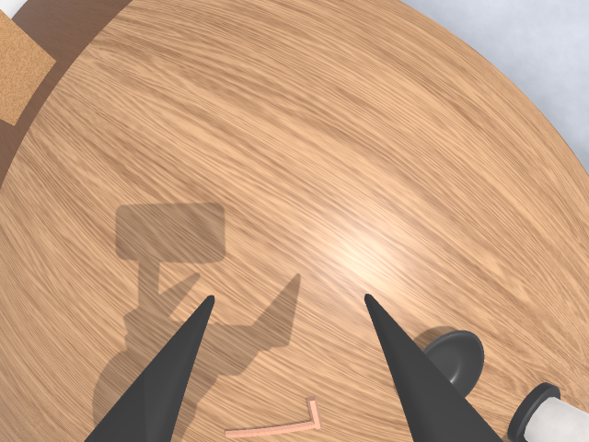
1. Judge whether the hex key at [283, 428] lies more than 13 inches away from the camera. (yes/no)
No
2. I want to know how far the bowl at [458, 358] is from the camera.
I'd estimate 18.6 centimetres.
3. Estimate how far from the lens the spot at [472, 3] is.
Estimated at 17.3 centimetres.
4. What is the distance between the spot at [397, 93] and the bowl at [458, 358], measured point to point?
About 24.5 centimetres, straight-line.
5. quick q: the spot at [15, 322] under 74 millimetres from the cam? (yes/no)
No
